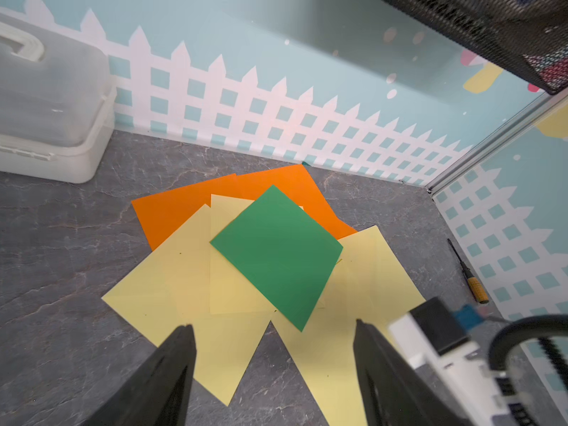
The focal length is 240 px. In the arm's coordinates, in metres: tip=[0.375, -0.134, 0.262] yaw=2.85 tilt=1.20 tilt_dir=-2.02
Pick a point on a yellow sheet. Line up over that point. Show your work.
Yellow sheet: pixel (159, 298)
Where the gripper would land: (190, 393)
Error right in the image ≈ -0.060 m
Error up in the image ≈ 0.095 m
Image right, in the arm's axes = (cos(yaw), sin(yaw)) = (cos(2.85), sin(2.85)) = (-0.958, 0.287)
Image up, in the arm's axes = (-sin(yaw), cos(yaw)) = (-0.287, -0.958)
Move = error right · image right + error up · image up = -0.060 · (-0.958, 0.287) + 0.095 · (-0.287, -0.958) = (0.030, -0.108) m
Goal = tip + move = (0.375, -0.134) + (0.030, -0.108) = (0.405, -0.242) m
Distance to move = √(0.030² + (-0.108)²) = 0.112 m
Lined up before the move (within 0.02 m)? 0.112 ≥ 0.02, so no
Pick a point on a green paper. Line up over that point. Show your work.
Green paper: pixel (275, 244)
Where the gripper would land: (190, 393)
Error right in the image ≈ 0.107 m
Error up in the image ≈ 0.204 m
Image right, in the arm's axes = (cos(yaw), sin(yaw)) = (cos(2.85), sin(2.85)) = (-0.958, 0.287)
Image up, in the arm's axes = (-sin(yaw), cos(yaw)) = (-0.287, -0.958)
Move = error right · image right + error up · image up = 0.107 · (-0.958, 0.287) + 0.204 · (-0.287, -0.958) = (-0.161, -0.165) m
Goal = tip + move = (0.375, -0.134) + (-0.161, -0.165) = (0.214, -0.299) m
Distance to move = √((-0.161)² + (-0.165)²) = 0.231 m
Lined up before the move (within 0.02 m)? 0.231 ≥ 0.02, so no
